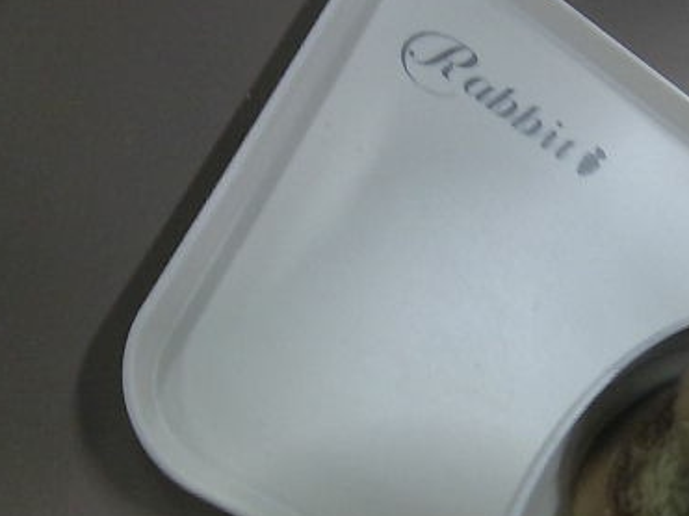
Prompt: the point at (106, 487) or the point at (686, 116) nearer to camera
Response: Pretty sure it's the point at (106, 487).

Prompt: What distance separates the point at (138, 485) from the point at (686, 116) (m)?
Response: 0.253 m or so.

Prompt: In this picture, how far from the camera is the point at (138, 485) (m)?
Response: Estimated at 0.229 m.

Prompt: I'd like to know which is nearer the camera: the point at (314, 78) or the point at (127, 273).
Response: Should be the point at (127, 273).

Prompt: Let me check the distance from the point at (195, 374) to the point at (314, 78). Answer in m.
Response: Roughly 0.106 m in a straight line.

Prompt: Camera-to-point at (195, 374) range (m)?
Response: 0.241 m or so.

